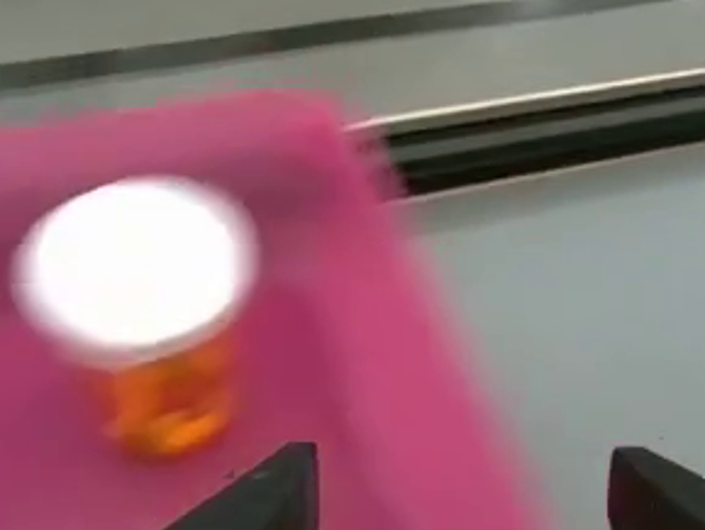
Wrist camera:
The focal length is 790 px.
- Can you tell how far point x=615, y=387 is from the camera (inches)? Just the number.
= 9.8
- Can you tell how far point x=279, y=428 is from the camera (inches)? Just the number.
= 9.0
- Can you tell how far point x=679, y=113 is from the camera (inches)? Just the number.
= 12.7
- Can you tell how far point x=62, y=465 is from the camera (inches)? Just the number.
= 8.6
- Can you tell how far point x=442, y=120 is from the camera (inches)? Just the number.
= 11.8
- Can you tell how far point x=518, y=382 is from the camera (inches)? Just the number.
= 9.8
